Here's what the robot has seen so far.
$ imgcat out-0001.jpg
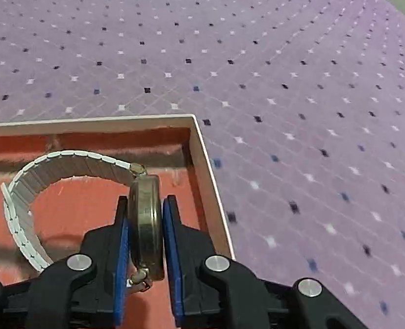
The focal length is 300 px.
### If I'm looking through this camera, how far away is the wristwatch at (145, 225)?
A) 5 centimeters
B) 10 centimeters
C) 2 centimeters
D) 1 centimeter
B

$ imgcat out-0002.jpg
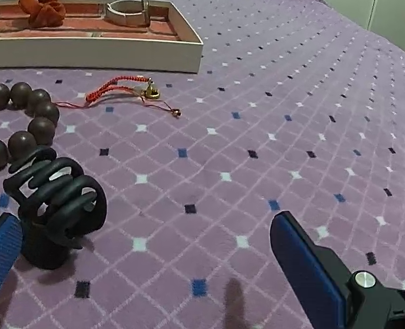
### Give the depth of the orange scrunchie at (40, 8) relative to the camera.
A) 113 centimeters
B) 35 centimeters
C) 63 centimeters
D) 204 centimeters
B

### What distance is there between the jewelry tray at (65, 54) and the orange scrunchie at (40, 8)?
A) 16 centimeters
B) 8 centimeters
A

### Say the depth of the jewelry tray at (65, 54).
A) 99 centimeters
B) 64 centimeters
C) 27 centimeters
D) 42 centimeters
C

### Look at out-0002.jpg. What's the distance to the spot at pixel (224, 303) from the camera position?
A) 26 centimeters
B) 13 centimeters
B

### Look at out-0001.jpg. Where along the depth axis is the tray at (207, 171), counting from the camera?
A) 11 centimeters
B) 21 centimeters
B

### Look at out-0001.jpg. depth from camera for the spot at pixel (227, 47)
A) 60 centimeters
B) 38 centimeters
B

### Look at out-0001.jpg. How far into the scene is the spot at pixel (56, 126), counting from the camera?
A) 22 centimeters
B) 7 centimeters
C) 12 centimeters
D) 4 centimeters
A

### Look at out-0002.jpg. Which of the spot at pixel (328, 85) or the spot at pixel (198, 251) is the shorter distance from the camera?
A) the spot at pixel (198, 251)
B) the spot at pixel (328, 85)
A

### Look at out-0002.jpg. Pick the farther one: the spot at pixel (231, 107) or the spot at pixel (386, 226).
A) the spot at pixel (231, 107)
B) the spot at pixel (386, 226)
A

